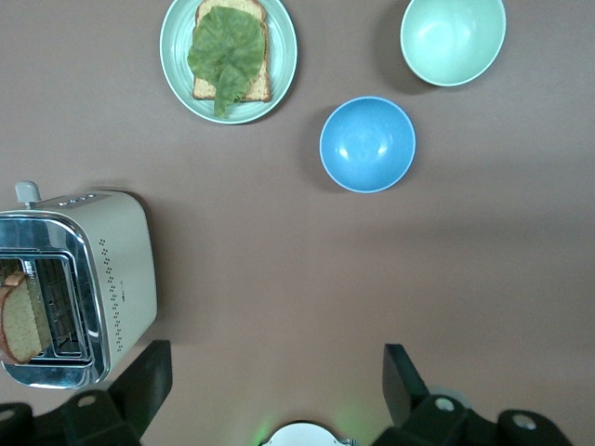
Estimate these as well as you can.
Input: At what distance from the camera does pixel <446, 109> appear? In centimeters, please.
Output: 54.7
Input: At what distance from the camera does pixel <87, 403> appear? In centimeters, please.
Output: 10.3
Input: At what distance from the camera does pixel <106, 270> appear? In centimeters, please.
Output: 47.4
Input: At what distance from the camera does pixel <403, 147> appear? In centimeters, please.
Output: 52.3
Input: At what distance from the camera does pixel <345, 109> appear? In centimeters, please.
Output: 51.3
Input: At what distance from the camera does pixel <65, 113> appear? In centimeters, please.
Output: 57.1
